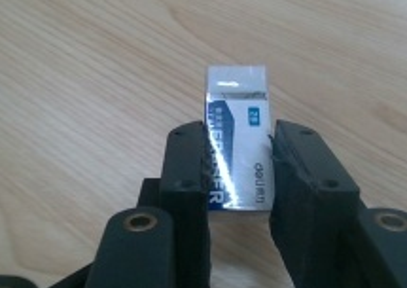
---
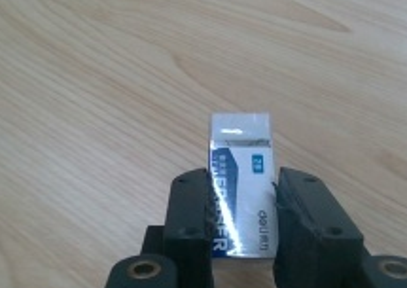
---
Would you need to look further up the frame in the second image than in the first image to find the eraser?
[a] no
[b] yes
a
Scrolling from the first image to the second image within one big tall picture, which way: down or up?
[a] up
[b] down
a
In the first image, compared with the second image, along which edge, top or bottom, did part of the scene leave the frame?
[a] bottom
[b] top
b
